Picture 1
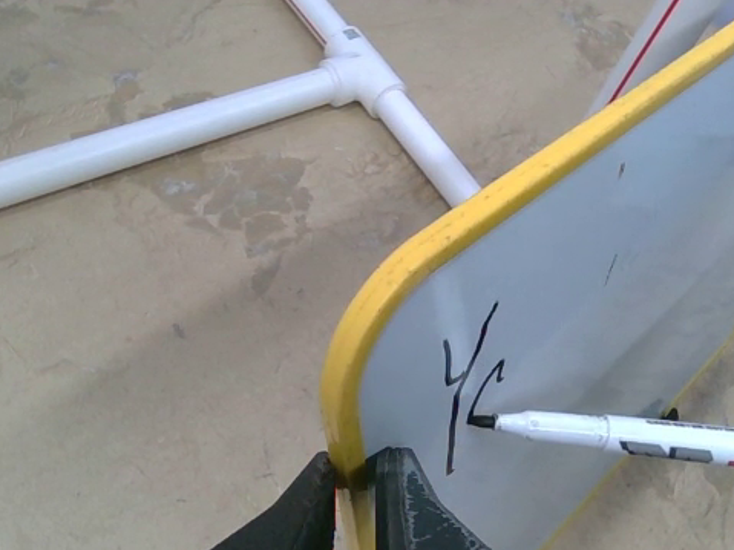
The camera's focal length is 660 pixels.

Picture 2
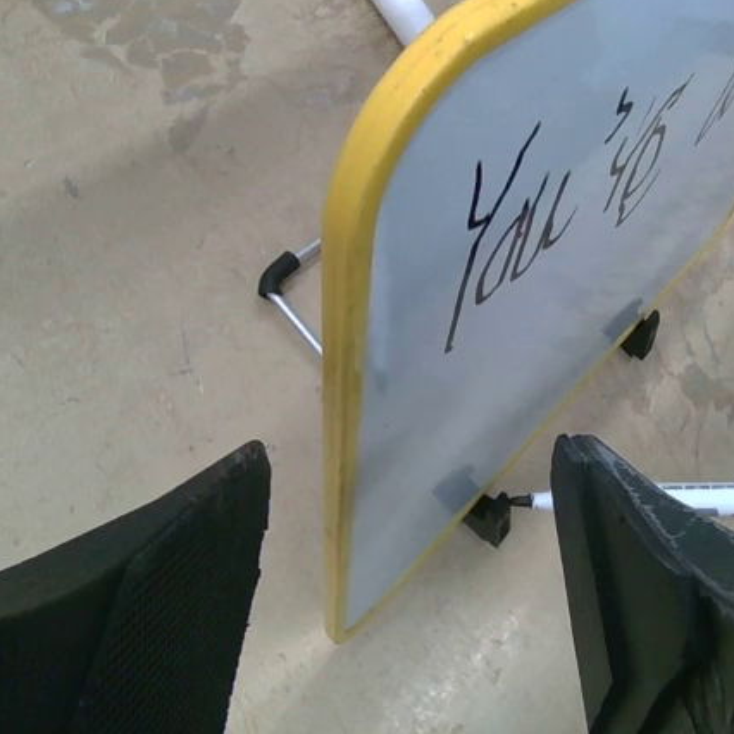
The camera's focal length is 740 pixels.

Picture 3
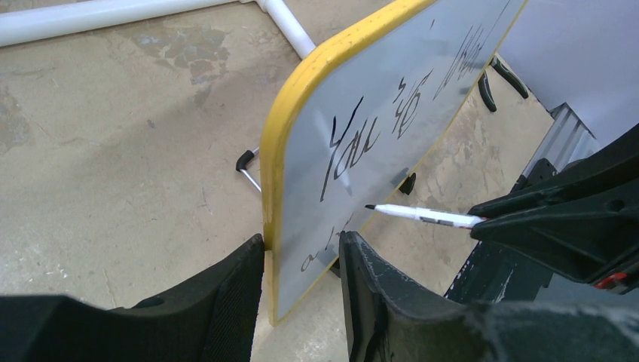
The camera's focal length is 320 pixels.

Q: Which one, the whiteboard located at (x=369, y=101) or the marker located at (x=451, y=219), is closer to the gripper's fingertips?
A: the whiteboard
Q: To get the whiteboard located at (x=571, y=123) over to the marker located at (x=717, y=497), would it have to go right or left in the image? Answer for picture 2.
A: right
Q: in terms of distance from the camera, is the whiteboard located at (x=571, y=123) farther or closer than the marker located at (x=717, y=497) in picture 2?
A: closer
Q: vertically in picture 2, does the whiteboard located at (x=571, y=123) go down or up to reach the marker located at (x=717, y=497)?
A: down
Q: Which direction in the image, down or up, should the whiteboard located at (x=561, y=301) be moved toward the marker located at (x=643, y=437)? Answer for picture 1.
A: down
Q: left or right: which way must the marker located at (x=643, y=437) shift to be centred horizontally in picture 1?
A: left
